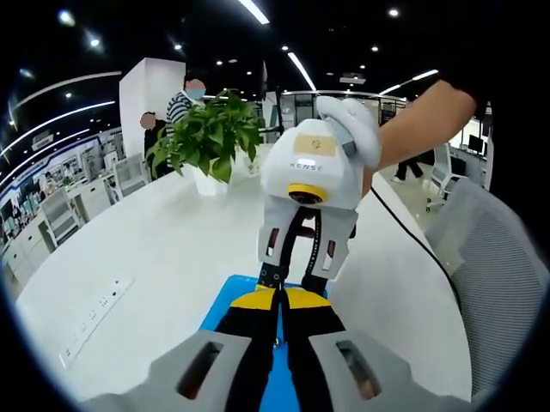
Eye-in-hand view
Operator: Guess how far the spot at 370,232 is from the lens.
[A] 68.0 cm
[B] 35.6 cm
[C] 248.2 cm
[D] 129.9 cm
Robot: [B] 35.6 cm
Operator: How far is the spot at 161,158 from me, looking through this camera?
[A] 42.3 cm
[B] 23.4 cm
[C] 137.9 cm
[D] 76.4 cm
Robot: [A] 42.3 cm
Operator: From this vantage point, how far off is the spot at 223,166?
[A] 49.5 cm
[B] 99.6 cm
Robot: [A] 49.5 cm
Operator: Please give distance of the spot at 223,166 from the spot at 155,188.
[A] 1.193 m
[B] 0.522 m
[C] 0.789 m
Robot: [B] 0.522 m
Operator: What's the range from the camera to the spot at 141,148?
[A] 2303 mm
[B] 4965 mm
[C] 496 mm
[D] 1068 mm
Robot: [A] 2303 mm
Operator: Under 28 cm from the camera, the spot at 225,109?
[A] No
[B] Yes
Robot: [A] No
